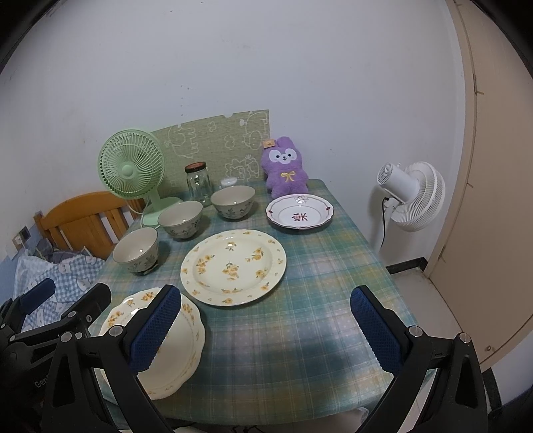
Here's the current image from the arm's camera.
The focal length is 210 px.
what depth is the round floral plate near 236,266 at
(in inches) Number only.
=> 16.3
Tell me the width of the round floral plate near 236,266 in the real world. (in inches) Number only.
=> 8.1
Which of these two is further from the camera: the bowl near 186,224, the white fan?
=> white fan
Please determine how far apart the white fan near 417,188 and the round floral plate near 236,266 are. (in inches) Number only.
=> 27.0
